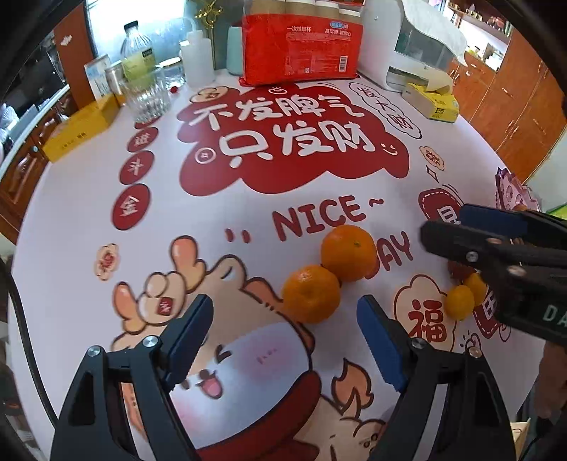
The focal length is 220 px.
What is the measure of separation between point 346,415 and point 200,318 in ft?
0.447

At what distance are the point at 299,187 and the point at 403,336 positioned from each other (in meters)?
0.177

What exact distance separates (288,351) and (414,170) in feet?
0.917

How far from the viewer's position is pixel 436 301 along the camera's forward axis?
171 mm

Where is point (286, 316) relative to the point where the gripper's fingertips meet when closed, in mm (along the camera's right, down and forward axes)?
(4, 24, 31)

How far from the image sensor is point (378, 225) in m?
0.206

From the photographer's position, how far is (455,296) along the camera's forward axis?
152mm

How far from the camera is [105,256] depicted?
17.0cm

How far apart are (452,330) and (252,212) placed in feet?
0.773

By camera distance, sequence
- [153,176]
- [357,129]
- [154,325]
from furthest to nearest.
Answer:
[357,129] → [153,176] → [154,325]

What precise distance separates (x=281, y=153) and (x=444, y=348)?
0.911ft

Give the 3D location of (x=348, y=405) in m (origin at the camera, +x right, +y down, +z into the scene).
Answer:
(0.051, 0.128, 0.129)

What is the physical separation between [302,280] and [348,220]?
9.4 centimetres

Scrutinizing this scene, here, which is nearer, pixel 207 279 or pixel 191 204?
pixel 207 279

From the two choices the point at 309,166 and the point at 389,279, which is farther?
the point at 309,166

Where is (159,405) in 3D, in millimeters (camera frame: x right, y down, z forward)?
(-36, 48, 42)

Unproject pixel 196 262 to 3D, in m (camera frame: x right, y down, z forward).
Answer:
(-0.073, 0.019, 0.176)

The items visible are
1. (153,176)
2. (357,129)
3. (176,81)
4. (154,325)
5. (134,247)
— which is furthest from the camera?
(176,81)

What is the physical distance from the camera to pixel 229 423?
0.385 feet

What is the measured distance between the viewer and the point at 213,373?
0.446ft

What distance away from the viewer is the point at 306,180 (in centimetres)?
22.7

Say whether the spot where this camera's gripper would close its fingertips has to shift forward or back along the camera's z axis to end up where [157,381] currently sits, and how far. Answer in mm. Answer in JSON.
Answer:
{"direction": "back", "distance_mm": 78}

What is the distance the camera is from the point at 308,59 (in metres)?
0.311

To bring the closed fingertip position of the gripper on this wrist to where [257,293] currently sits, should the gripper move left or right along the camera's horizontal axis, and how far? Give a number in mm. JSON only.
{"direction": "left", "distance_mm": 19}

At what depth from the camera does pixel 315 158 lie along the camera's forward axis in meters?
0.244

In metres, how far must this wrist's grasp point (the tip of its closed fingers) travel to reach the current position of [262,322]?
0.042

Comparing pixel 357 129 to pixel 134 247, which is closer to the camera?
pixel 134 247
